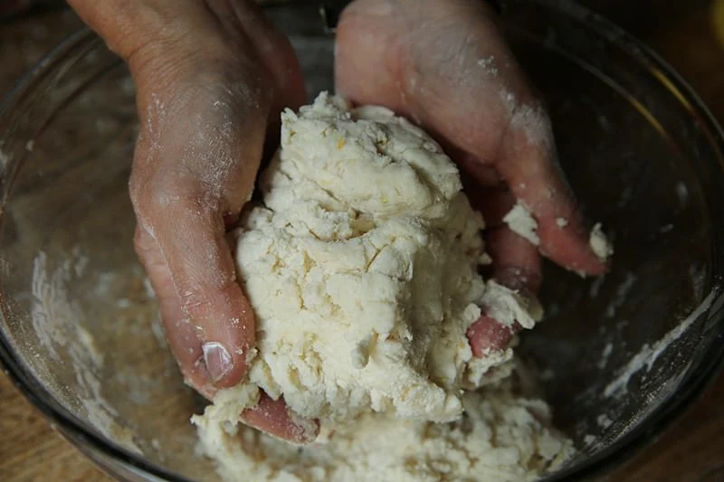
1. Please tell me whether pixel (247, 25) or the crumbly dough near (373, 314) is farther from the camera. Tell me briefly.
Pixel (247, 25).
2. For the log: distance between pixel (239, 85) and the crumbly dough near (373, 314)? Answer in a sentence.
They're about 114 mm apart.
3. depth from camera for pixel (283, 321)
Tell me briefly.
Maybe 440 mm.
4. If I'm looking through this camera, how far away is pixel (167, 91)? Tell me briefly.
458 mm.
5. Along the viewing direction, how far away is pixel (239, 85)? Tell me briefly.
464 mm, roughly.
